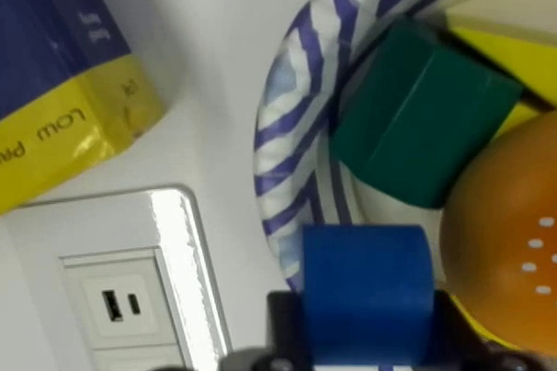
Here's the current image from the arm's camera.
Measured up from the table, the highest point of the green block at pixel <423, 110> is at 1.4 inches.
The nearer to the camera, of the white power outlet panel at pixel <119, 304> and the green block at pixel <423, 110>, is the green block.
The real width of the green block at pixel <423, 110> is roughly 1.4 inches.
